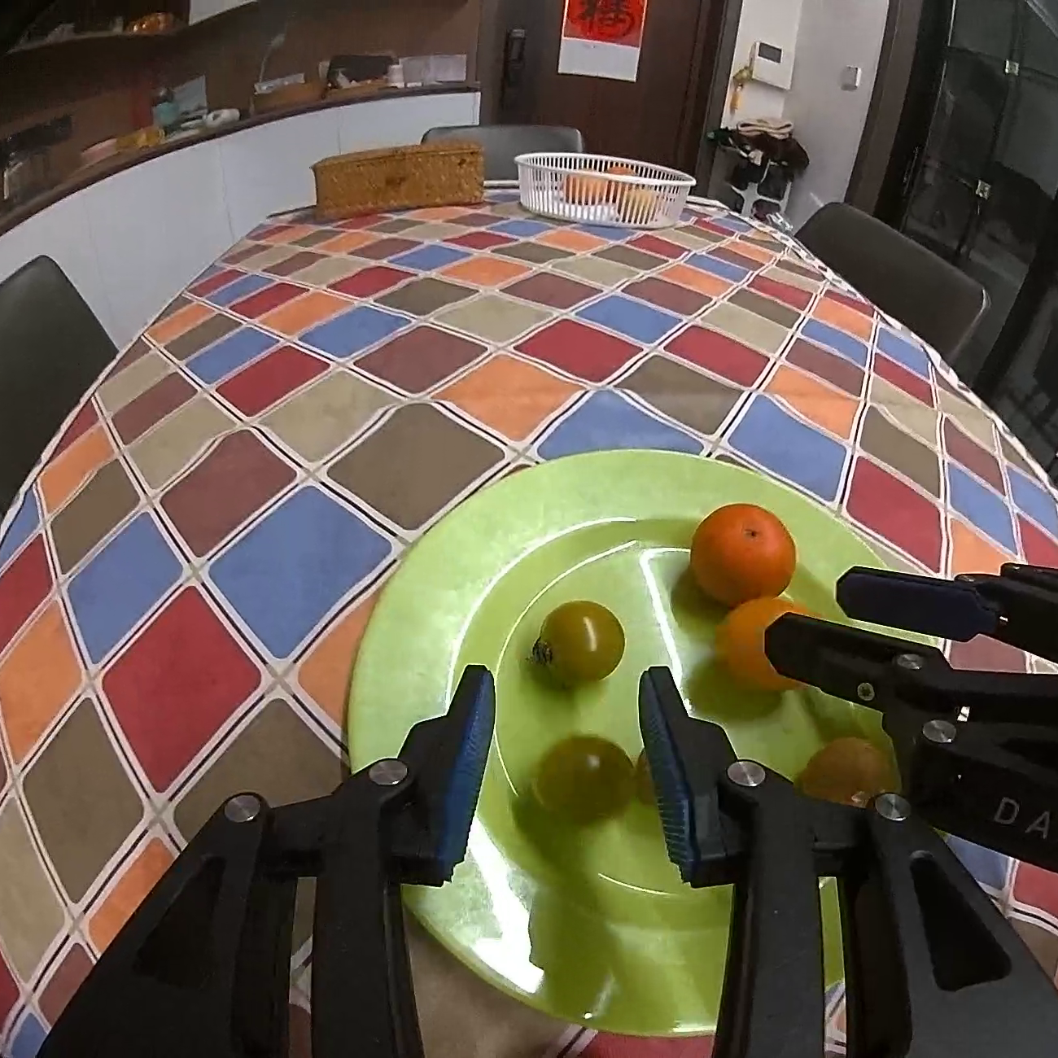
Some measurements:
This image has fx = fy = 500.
[request] For my lab report, what is the width of the green fruit at (583, 640)? A rough figure will do. Spell it out.
[reply] three centimetres
[request] Next: the green plate or the large orange at (741, 548), which is closer to the camera?
[reply] the green plate
